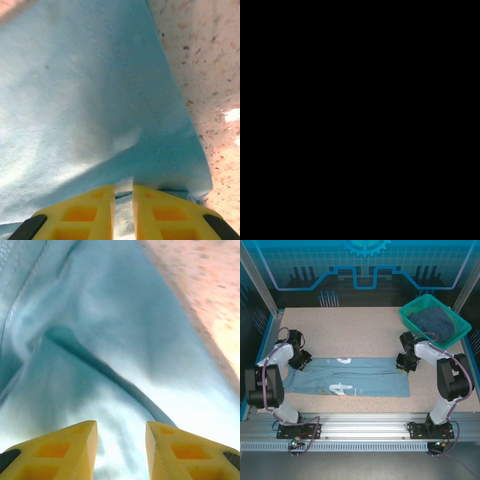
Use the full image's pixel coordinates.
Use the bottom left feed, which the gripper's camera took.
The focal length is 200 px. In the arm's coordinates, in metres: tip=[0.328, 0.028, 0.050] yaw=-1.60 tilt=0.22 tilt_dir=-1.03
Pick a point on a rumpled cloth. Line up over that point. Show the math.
Rumpled cloth: at (109, 315)
Spot straight below the gripper: (111, 392)
Offset right in the picture: about 0.000 m
Offset up in the picture: about 0.049 m
Picture right, in the arm's axes = (cos(yaw), sin(yaw)) = (cos(-1.60), sin(-1.60)) = (-0.029, -1.000)
Picture up, in the arm's axes = (-sin(yaw), cos(yaw)) = (1.000, -0.029)
Move = offset right * picture right + offset up * picture up = 0.000 * (-0.029, -1.000) + 0.049 * (1.000, -0.029) = (0.049, -0.001) m
Goal = tip + move = (0.328, 0.028) + (0.049, -0.001) = (0.377, 0.027) m
Length of the move = sqrt(0.049^2 + (-0.001)^2) = 0.049 m
Lined up to begin with (within 0.02 m)? 0.049 >= 0.02, so no
